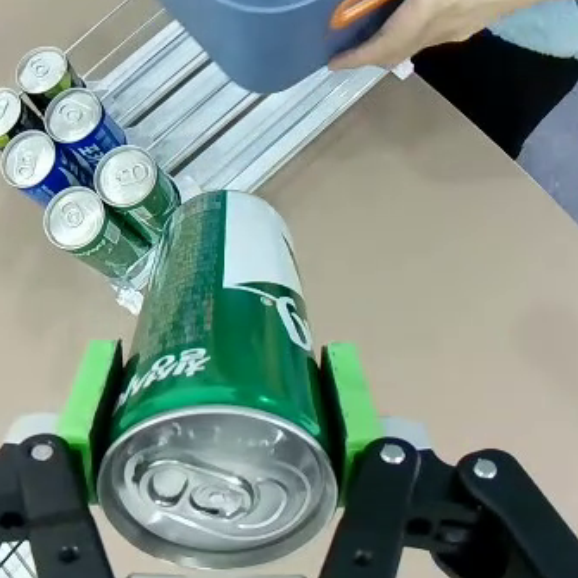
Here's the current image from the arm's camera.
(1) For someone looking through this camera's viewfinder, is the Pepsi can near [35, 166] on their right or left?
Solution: left
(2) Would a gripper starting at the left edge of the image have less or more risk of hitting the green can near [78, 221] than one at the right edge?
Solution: more
